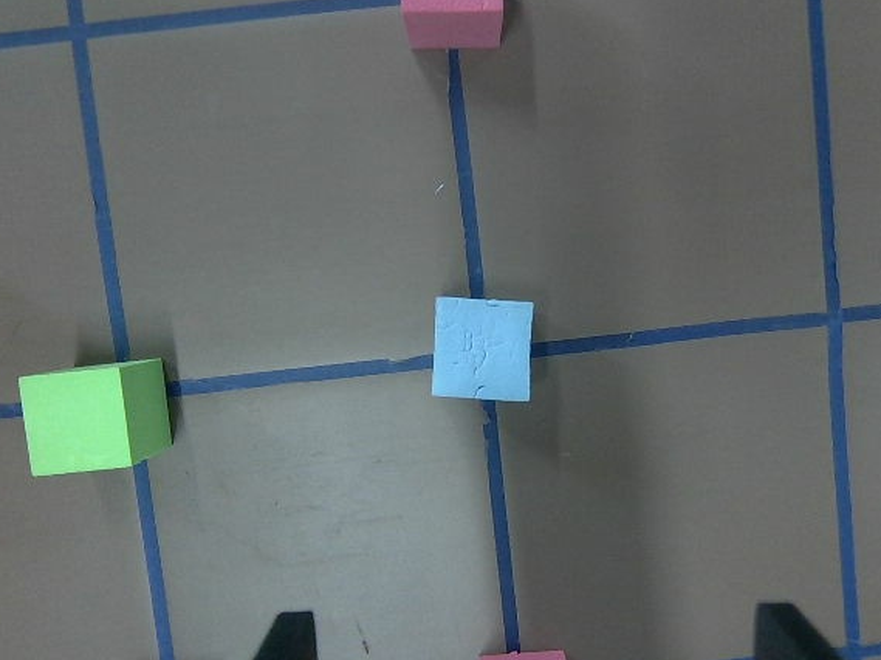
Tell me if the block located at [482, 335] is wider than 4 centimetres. Yes.
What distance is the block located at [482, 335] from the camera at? Its depth is about 44.1 centimetres.
